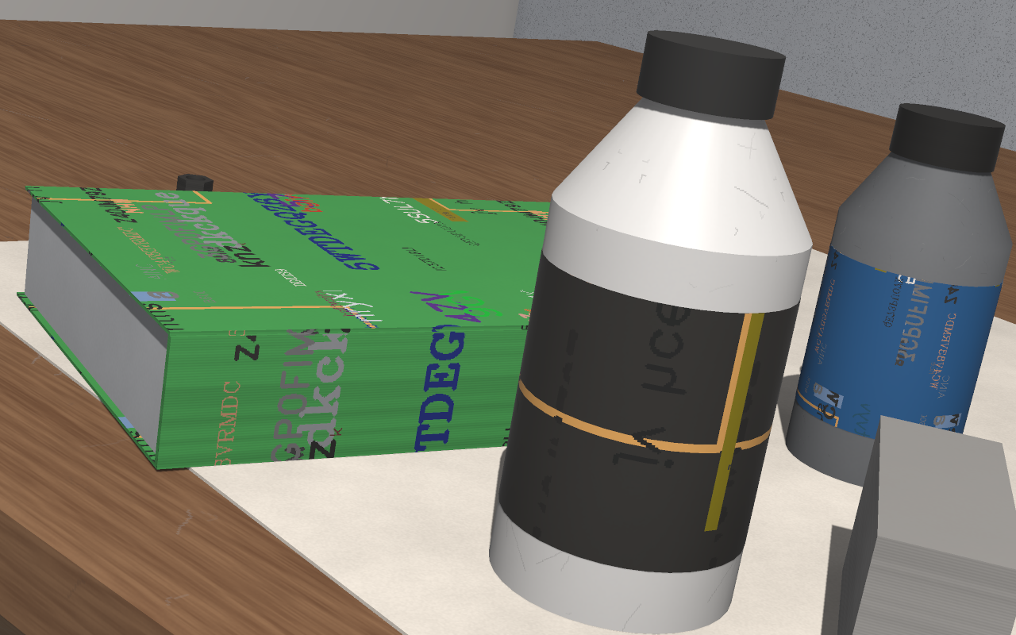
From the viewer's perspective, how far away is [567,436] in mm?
337

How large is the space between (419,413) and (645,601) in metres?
0.101

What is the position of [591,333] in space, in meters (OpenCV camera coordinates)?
(0.018, 0.003, 0.329)

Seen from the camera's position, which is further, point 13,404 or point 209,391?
point 13,404

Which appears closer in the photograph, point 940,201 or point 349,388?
point 349,388

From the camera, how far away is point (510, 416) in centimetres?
43.5

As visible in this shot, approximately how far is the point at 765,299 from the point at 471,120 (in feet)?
2.079

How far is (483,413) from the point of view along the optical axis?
430 millimetres

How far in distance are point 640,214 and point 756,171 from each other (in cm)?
2.7

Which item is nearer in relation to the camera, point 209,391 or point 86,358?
point 209,391

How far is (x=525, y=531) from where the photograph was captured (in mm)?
348

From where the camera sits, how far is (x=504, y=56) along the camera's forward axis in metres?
1.257

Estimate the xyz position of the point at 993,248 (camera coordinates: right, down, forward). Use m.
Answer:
(0.135, -0.019, 0.437)

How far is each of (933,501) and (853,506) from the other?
0.107 meters

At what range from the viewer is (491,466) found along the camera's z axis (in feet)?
1.385

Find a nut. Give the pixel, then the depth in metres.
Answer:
(194, 182), 0.651 metres

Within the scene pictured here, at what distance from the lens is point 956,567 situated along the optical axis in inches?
12.05

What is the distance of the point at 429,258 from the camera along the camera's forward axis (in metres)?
0.479
